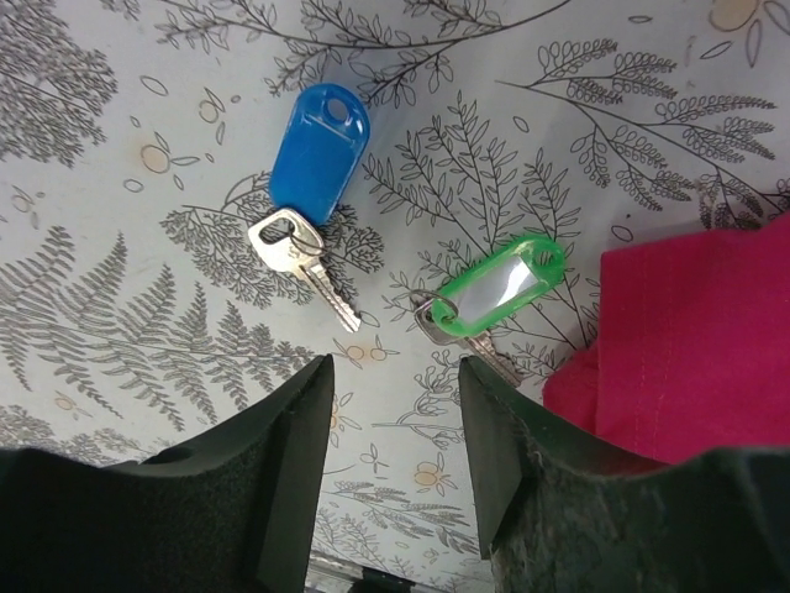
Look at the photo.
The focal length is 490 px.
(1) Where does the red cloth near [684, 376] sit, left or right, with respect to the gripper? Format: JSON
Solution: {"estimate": "right"}
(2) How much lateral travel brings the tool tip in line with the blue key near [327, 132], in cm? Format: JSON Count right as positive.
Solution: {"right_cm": -2}
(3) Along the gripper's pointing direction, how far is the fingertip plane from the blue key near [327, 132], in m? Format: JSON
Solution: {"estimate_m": 0.04}
